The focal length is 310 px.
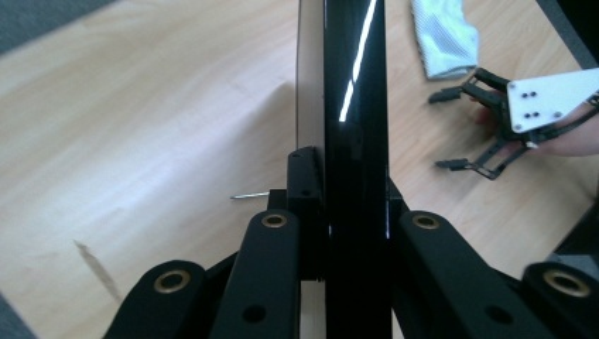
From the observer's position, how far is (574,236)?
0.463m

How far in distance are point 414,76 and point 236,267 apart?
43.0 cm

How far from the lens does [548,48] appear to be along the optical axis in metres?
0.489

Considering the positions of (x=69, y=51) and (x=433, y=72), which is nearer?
(x=69, y=51)

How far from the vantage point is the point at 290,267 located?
0.199ft

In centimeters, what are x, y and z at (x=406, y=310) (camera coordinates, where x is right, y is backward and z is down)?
(2.5, -7.2, 3.3)

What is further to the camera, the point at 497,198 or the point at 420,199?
the point at 497,198

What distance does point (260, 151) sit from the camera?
1.191 feet

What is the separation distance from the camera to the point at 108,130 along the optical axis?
328 millimetres

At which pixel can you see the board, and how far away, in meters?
(353, 106), 0.075 meters

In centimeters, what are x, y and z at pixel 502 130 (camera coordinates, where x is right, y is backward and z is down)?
(24.0, -36.0, -4.6)

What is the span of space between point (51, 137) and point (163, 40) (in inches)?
6.20

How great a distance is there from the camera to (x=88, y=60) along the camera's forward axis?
13.03 inches

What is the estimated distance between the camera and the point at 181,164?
341mm

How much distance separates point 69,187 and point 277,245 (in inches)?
13.30

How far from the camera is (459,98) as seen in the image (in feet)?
1.305

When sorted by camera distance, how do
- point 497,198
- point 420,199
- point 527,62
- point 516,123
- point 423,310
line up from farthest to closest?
point 527,62
point 497,198
point 420,199
point 516,123
point 423,310

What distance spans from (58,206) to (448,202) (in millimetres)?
460
